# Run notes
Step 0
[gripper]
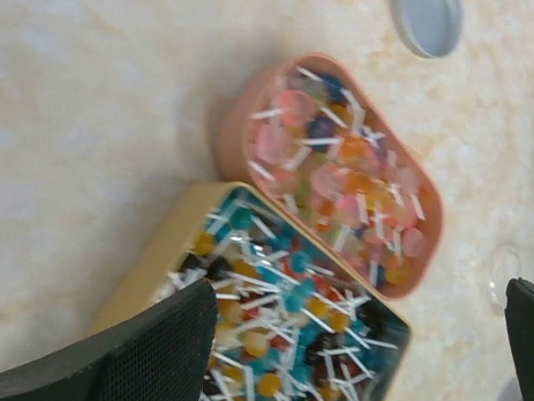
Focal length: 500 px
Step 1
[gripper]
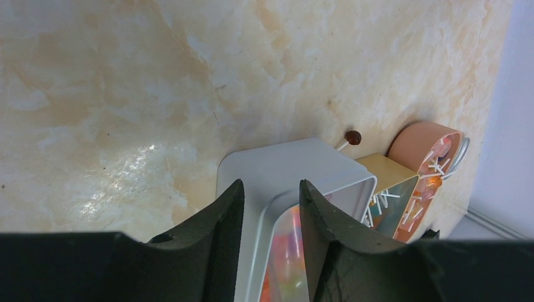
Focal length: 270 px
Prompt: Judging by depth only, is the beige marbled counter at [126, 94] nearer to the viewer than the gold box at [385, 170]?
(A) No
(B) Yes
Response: B

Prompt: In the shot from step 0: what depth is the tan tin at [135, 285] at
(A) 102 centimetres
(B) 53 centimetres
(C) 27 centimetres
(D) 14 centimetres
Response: C

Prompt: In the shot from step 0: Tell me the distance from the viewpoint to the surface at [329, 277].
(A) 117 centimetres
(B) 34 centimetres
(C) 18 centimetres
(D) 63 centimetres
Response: B

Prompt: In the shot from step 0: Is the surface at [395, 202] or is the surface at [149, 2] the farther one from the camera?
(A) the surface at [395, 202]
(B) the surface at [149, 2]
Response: A

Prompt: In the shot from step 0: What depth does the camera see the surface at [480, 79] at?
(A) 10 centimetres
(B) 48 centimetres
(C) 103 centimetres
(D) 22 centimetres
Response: B

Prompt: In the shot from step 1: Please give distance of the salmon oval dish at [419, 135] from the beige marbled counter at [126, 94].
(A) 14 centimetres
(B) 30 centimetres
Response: B

